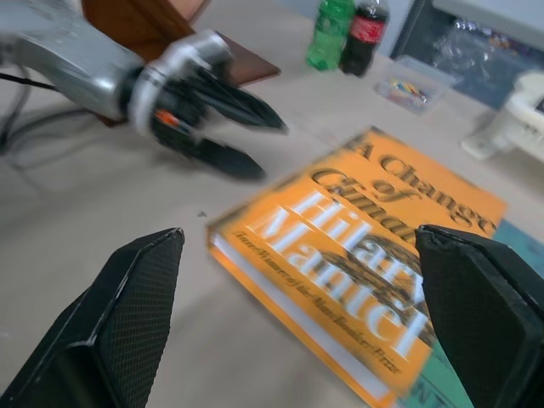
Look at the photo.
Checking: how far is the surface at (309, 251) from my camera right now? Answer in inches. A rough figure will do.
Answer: 10 in from the camera.
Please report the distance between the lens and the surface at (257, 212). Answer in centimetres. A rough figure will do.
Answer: 27 cm or so.
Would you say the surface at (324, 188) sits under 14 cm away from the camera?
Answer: No
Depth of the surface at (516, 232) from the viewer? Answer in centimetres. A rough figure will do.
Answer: Approximately 35 cm.
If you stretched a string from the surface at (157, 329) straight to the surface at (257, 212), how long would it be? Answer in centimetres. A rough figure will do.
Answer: Straight line: 19 cm.
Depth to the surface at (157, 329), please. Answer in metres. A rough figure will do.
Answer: Close to 0.08 m.
